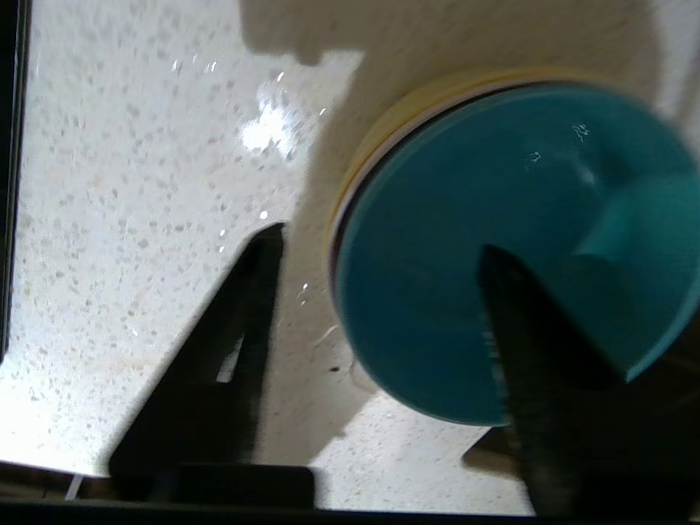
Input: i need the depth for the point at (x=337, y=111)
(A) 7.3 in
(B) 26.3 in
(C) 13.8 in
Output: (A) 7.3 in
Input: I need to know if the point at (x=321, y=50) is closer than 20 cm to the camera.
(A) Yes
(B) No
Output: (A) Yes
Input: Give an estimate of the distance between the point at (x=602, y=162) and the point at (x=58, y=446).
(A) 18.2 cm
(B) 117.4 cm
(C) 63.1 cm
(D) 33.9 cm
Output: (D) 33.9 cm
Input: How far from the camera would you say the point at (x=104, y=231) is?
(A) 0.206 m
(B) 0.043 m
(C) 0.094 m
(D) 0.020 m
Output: (A) 0.206 m
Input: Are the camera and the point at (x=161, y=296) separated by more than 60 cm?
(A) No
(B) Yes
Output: (A) No
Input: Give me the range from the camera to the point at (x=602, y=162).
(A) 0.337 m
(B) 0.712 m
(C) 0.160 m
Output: (C) 0.160 m
